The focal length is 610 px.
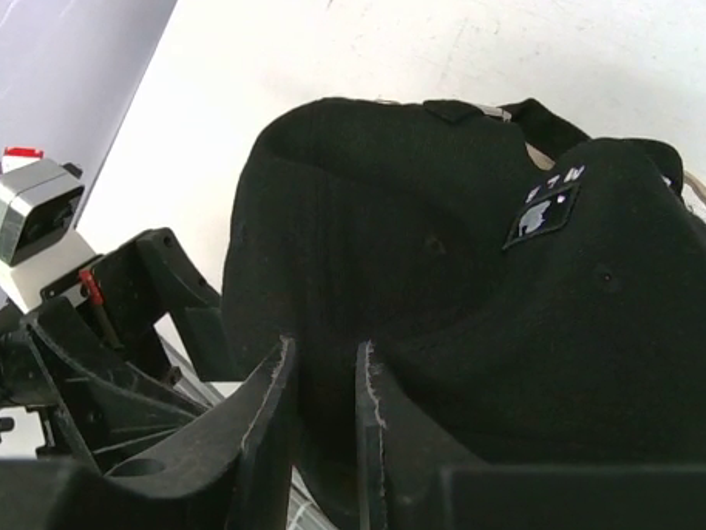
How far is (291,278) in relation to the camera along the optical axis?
0.182 m

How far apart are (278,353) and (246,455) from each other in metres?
0.055

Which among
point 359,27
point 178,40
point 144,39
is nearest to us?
point 359,27

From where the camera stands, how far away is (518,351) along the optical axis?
16.8cm

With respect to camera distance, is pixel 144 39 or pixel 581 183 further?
pixel 144 39

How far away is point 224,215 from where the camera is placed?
2.196 ft

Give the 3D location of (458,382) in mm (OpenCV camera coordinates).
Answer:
(29, 32, 163)

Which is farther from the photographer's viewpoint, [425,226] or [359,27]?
[359,27]

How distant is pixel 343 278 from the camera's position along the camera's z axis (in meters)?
0.185

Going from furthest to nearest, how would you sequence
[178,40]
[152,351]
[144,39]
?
[144,39]
[178,40]
[152,351]

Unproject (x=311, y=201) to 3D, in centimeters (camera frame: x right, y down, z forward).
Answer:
(-1.3, -2.0, 19.7)

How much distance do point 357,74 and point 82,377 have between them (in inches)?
16.47

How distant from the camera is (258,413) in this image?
96mm

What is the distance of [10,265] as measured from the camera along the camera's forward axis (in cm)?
29.4

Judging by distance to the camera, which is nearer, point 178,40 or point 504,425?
point 504,425

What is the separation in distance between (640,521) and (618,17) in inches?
21.00

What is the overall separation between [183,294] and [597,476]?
34.0cm

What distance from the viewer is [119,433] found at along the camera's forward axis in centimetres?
29.3

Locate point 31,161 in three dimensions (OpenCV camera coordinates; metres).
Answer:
(-0.157, -0.051, 0.296)

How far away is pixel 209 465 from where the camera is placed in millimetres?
73

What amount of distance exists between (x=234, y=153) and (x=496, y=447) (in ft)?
1.854

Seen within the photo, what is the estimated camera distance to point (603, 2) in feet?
1.604

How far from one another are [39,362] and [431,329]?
0.668 feet
